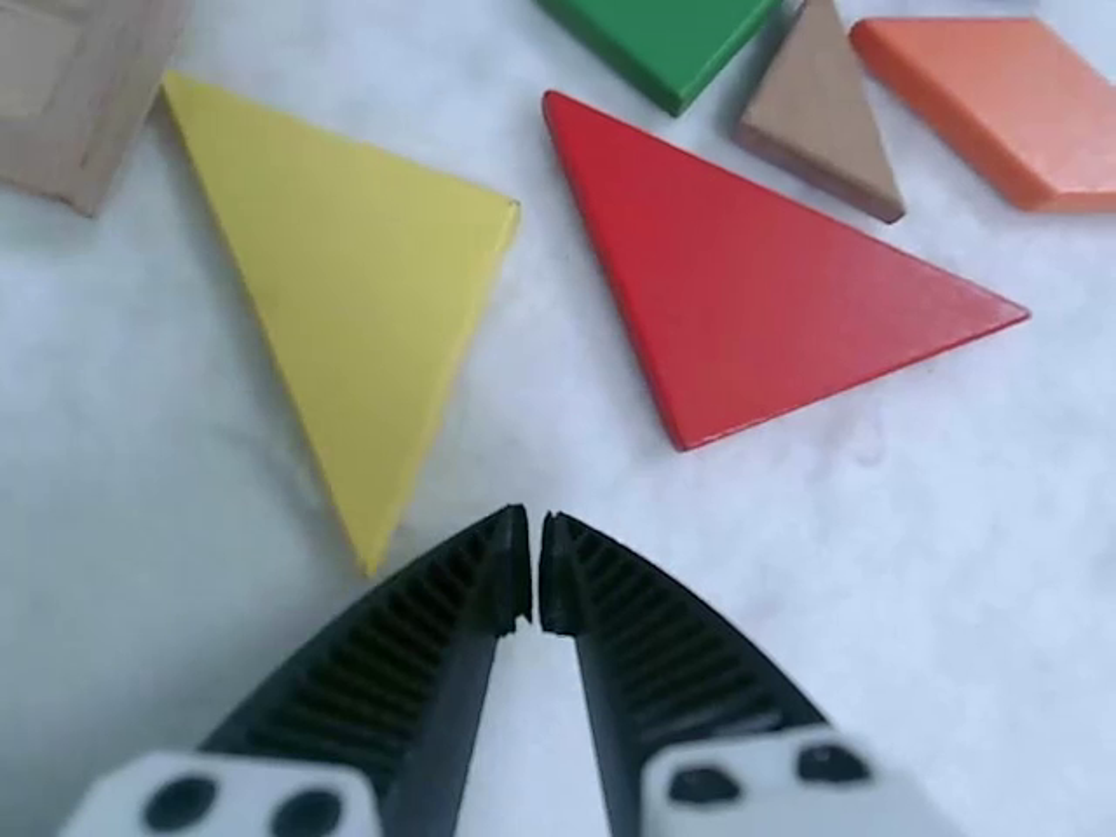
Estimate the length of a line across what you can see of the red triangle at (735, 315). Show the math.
True size ≈ 4.6 cm
Edge pixels: (676, 444), (788, 202)
Size in the image = √((788 − 676)² + (444 − 202)²) = 267 px
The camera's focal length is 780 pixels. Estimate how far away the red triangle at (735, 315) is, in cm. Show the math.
Distance = focal length × true size / size in the image = 780 × 4.6 / 267 = 13.4 cm
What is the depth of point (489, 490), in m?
0.135
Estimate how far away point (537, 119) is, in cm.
14.3
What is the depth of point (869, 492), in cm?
14.0
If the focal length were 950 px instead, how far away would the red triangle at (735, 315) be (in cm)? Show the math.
Distance = focal length × true size / size in the image = 950 × 4.6 / 267 = 16.4 cm
